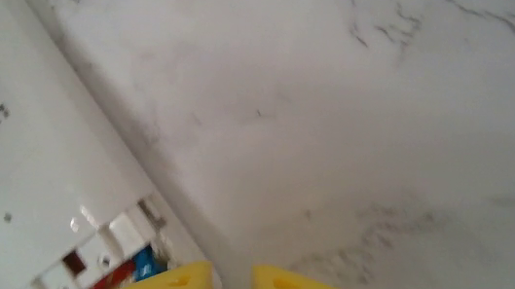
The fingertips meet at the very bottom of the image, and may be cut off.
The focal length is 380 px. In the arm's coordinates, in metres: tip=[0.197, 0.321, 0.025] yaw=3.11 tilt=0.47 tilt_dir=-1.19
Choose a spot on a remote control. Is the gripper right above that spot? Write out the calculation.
Remote control: pixel (6, 121)
Going straight down, the gripper lands at: (243, 262)
Gap right in the image ≈ -0.060 m
Gap up in the image ≈ 0.040 m
Image right, in the arm's axes = (cos(yaw), sin(yaw)) = (cos(3.11), sin(3.11)) = (-1.000, 0.032)
Image up, in the arm's axes = (-sin(yaw), cos(yaw)) = (-0.032, -1.000)
Move = gap right × image right + gap up × image up = -0.060 × (-1.000, 0.032) + 0.040 × (-0.032, -1.000) = (0.059, -0.042) m
Goal = tip + move = (0.197, 0.321) + (0.059, -0.042) = (0.256, 0.279) m
Length of the move = √(0.059² + (-0.042)²) = 0.072 m
Lined up (within 0.02 m)? 0.072 ≥ 0.02, so no
